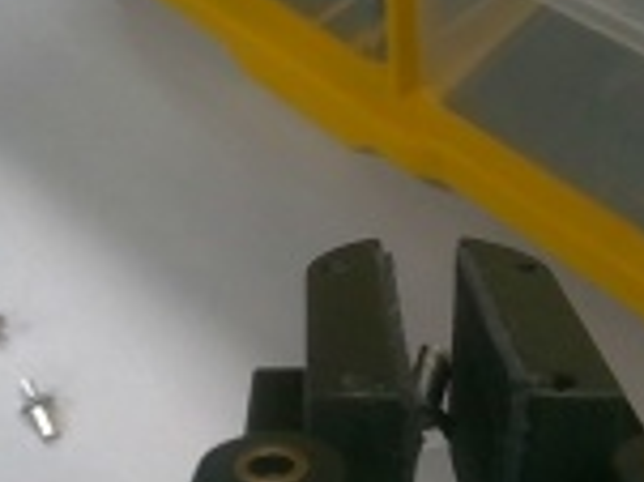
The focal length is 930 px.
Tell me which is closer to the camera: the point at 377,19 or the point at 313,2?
the point at 377,19

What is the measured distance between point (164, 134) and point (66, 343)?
0.253 ft

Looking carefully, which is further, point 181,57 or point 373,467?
point 181,57

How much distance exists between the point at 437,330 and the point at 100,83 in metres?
0.145

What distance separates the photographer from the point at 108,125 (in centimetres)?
30.2

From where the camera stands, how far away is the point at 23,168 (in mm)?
294

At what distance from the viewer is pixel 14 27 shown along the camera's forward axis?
33.2 cm

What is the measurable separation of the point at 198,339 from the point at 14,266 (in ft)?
0.206

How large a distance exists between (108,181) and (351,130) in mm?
77

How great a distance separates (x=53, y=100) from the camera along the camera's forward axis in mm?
310

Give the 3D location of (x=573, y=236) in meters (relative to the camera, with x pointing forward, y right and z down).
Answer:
(0.233, 0.063, -0.001)

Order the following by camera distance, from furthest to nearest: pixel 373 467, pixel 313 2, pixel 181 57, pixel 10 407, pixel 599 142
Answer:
pixel 181 57, pixel 313 2, pixel 10 407, pixel 599 142, pixel 373 467

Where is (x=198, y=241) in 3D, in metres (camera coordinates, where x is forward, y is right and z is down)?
(0.272, -0.036, 0.000)

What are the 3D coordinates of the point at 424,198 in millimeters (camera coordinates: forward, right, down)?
(274, 30, -12)

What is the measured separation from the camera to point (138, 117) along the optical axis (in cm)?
30.3

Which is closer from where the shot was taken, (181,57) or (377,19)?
(377,19)

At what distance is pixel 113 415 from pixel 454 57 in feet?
0.422

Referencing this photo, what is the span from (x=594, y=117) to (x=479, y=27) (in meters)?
0.035

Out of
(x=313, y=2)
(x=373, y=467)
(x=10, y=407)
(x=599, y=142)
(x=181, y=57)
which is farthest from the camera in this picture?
(x=181, y=57)

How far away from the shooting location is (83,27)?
1.079 ft

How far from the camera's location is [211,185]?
0.284 metres

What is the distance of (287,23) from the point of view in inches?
11.19

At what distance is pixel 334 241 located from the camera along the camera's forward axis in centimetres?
26.8
